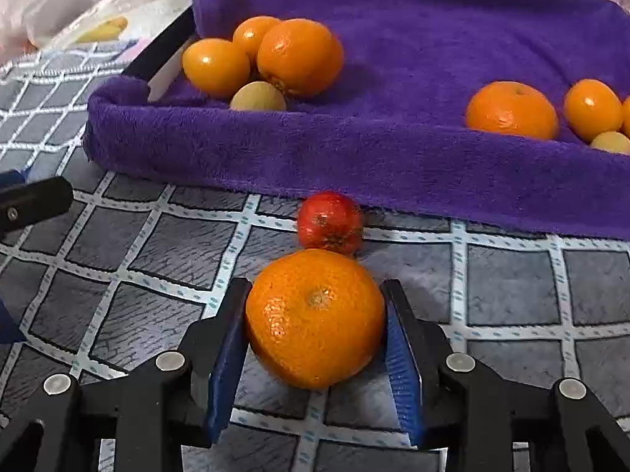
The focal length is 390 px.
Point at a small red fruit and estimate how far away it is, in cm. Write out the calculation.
Location: (330, 223)
Opposite edges: (297, 216), (363, 228)
Size in pixels = sqrt((363 - 297)^2 + (228 - 216)^2) = 67 px
Real size: about 2.3 cm
Depth = focal length * real size / size in pixels = 390 * 2.3 / 67 = 13.4 cm
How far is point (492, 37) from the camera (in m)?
0.23
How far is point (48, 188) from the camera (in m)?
0.15
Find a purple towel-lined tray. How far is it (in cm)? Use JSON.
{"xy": [433, 180], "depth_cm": 13.5}
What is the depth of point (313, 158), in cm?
14.2
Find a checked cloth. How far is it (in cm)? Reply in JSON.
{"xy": [159, 253], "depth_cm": 14.5}
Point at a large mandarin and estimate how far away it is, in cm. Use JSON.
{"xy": [315, 317], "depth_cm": 9.5}
